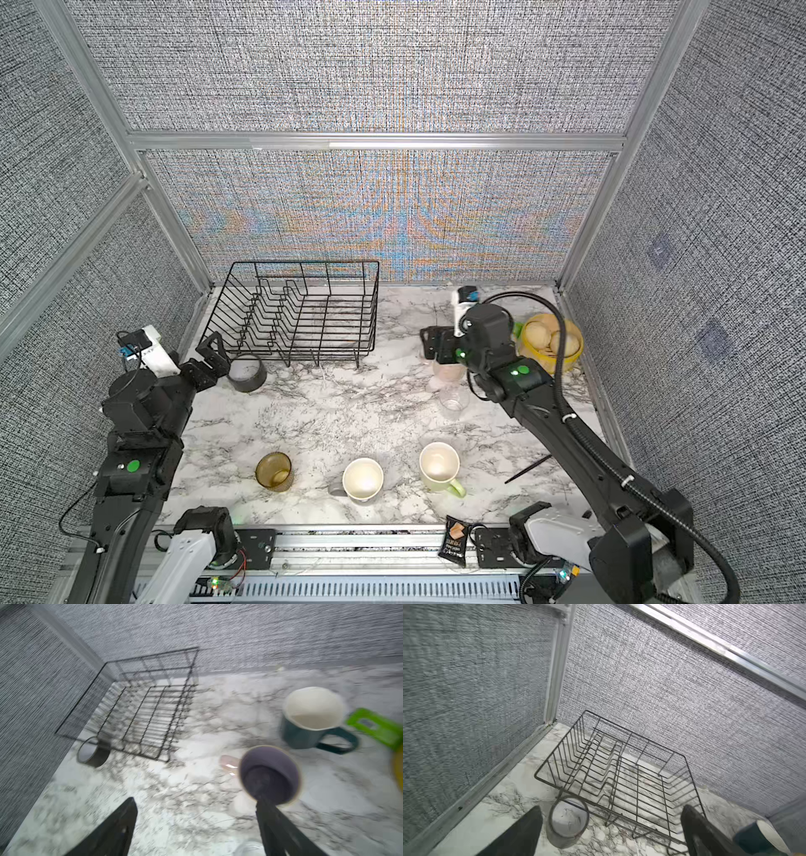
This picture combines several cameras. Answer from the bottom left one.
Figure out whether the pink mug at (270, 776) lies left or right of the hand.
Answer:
Right.
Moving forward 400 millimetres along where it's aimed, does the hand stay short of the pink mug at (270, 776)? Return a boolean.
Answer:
False
